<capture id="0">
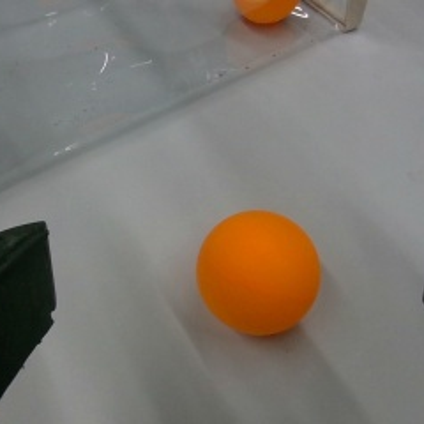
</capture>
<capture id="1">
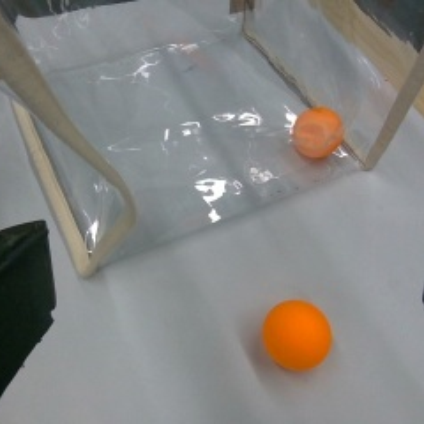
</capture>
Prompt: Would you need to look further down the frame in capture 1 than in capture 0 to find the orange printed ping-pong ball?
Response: no

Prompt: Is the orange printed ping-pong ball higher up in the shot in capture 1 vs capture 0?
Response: yes

